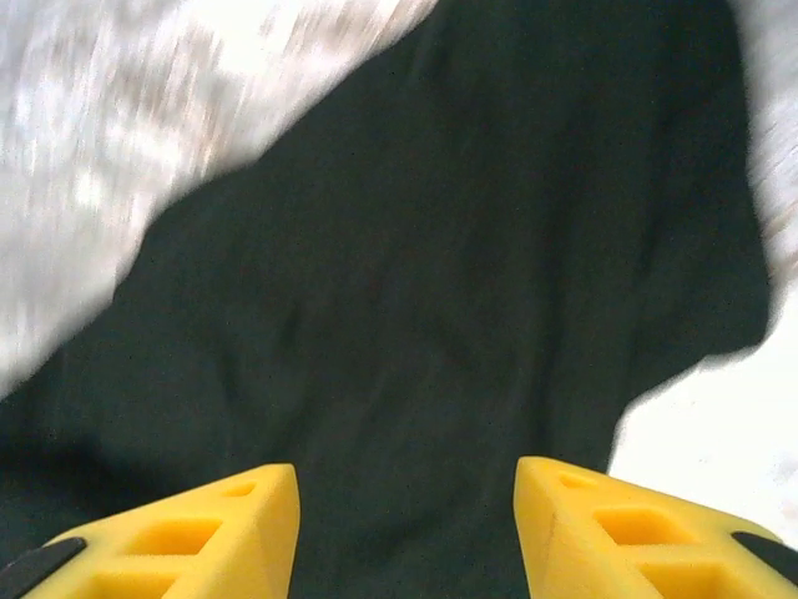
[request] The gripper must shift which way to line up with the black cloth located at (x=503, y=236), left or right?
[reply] right
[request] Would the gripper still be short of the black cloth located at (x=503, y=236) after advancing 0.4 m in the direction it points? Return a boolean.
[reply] false
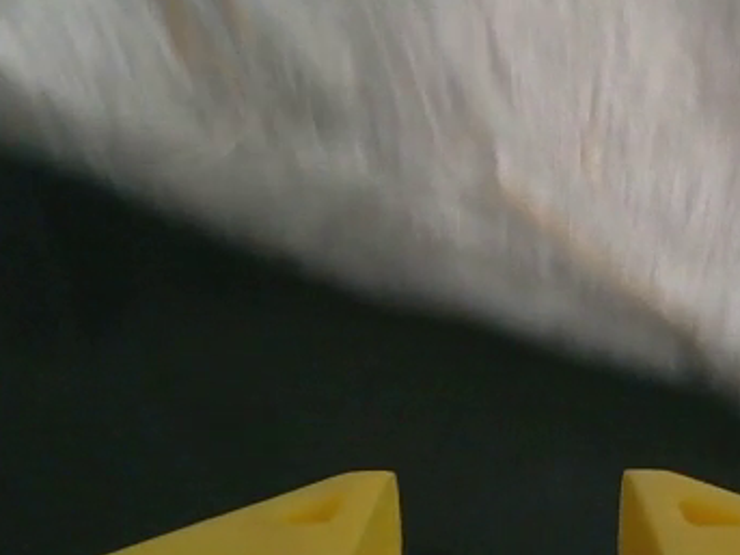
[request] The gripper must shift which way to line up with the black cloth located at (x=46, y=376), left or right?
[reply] left
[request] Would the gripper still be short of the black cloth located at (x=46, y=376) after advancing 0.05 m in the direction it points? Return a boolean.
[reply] true
